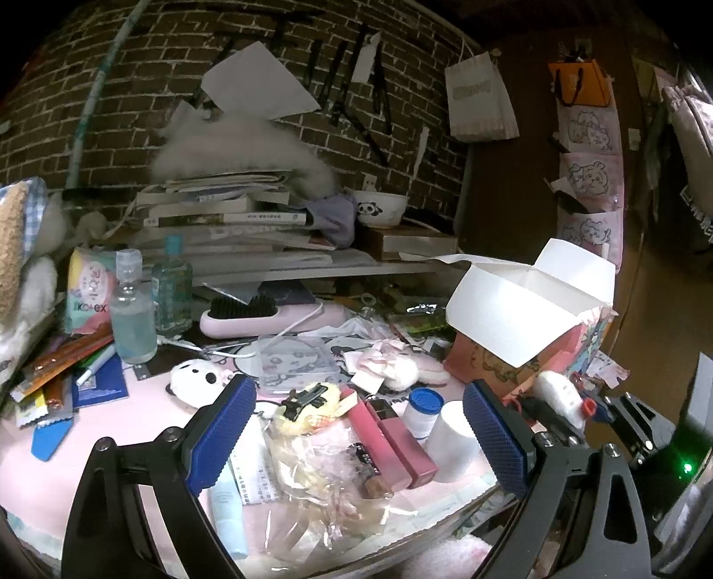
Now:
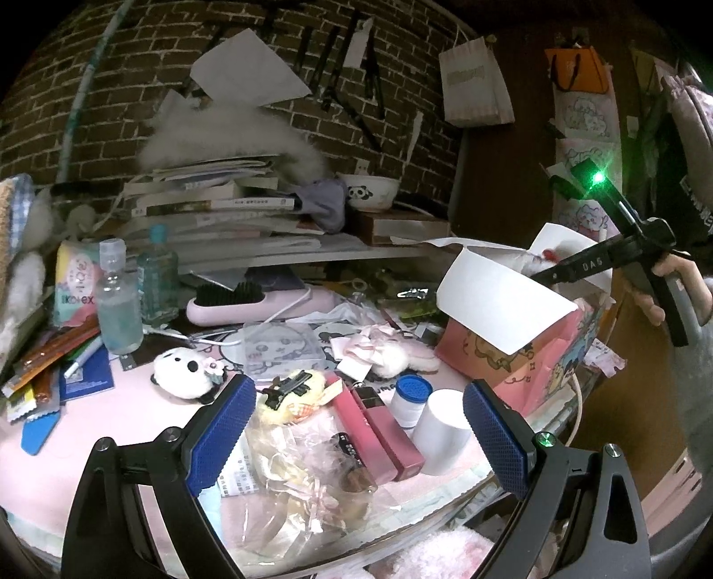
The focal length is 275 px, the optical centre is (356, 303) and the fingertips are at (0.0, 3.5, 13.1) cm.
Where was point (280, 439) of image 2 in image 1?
[300, 448]
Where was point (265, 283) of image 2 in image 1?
[277, 296]
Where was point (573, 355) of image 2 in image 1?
[577, 367]
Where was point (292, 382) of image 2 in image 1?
[308, 395]
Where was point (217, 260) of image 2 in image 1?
[230, 273]
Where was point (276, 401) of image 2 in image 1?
[294, 413]
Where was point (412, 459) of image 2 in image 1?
[426, 468]
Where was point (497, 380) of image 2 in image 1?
[504, 391]
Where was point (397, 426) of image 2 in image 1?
[411, 436]
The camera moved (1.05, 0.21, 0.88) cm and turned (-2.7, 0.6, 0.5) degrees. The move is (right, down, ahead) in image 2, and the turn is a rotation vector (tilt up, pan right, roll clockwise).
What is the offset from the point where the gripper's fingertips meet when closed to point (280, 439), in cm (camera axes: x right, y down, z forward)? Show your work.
Same point in image 1: (300, 448)
Lens distortion: too large to triangulate
Depth ≈ 16.4 cm
Right of the camera ≈ -5.1 cm
Down from the camera ≈ 9.1 cm
From the fingertips = (right, down, depth) - fingertips = (-5.1, 9.1, 16.4) - (0.0, 3.5, 13.1) = (-5.1, 5.6, 3.3) cm
Is that point where the fingertips would close? no
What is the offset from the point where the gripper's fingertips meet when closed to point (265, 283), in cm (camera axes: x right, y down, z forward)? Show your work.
Same point in image 1: (277, 296)
Lens distortion: small
Without the rotation = (277, 296) rotated by (2.7, -0.6, -0.5) degrees = (274, 284)
Shift in x = 274 - 265 = 9 px, too small to triangulate
Depth ≈ 36.0 cm
Right of the camera ≈ -12.4 cm
Down from the camera ≈ -2.8 cm
From the fingertips = (right, down, depth) - fingertips = (-12.4, -2.8, 36.0) - (0.0, 3.5, 13.1) = (-12.4, -6.3, 22.9) cm
Is that point where the fingertips would close? no
